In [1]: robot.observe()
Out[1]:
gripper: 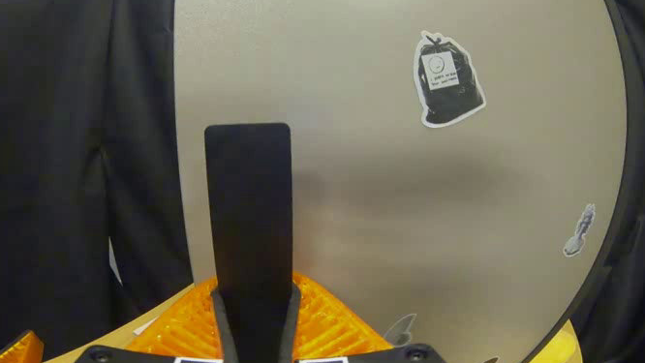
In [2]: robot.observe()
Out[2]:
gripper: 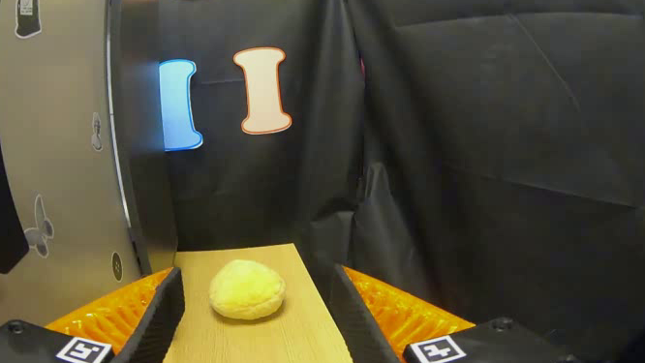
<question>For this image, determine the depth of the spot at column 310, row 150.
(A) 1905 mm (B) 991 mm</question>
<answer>B</answer>
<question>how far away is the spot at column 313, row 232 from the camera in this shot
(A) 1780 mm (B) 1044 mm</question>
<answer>B</answer>
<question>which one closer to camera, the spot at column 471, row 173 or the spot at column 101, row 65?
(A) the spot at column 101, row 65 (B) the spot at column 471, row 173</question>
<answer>A</answer>
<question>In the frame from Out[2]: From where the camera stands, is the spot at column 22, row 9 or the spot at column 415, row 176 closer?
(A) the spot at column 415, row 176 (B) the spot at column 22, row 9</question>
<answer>B</answer>
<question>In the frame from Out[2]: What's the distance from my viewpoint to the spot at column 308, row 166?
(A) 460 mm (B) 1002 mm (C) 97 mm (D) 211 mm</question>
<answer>B</answer>
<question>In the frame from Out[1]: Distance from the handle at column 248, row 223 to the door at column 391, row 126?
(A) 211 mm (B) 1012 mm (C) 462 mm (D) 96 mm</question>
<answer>D</answer>
